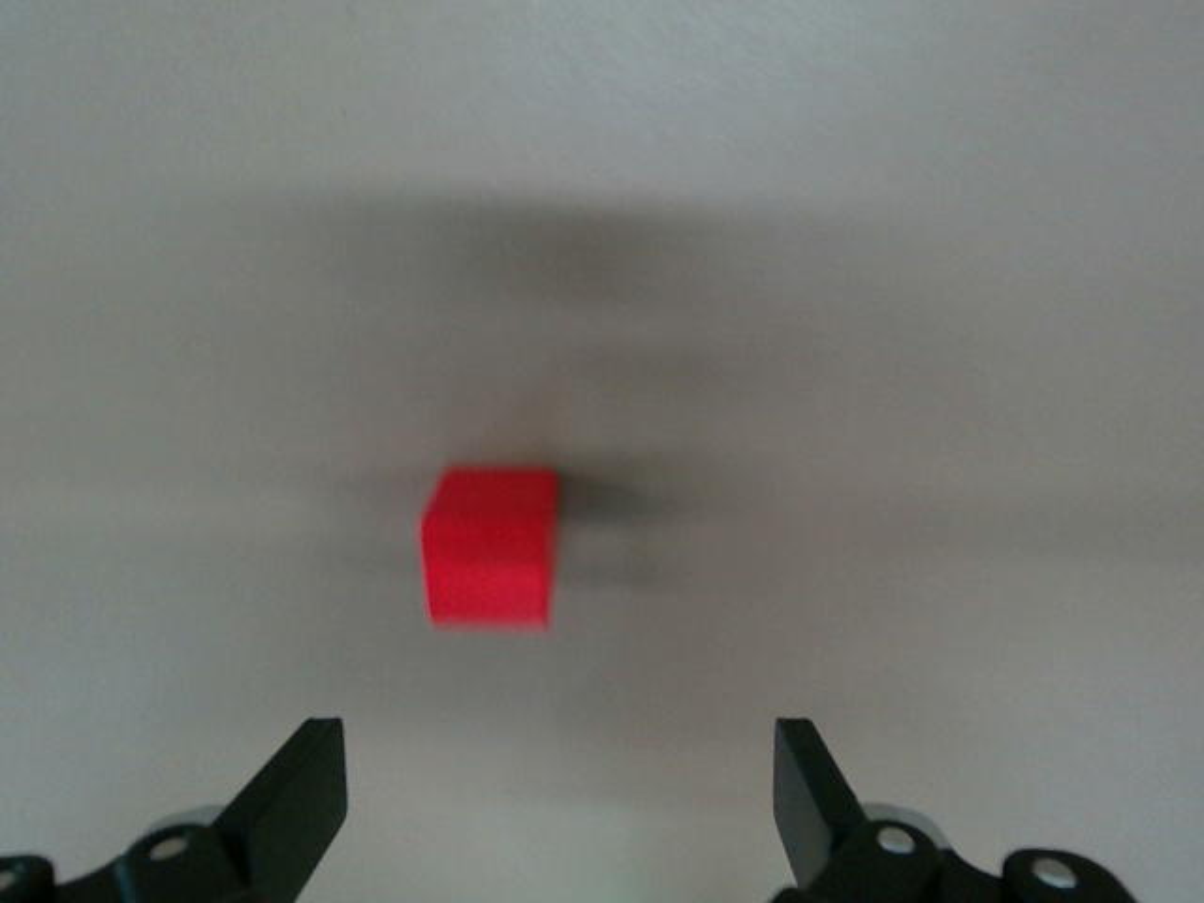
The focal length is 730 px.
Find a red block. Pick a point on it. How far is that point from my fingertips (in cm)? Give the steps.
Where the fingertips would meet: at (562, 735), depth: about 16.4 cm
Red block: at (493, 546), depth: about 27.6 cm
Ahead = object depth - fingertip depth = 27.6 - 16.4 = 11.2 cm
Right of the fingertips: about -3.3 cm
Down from the fingertips: about -3.0 cm
Straight-line distance = sqrt(ahead^2 + right^2 + down^2) = sqrt(11.2^2 + (-3.3)^2 + (-3.0)^2) = 12.1 cm
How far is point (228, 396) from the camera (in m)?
0.302
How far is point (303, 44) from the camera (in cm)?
24.5
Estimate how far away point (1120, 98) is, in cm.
24.8
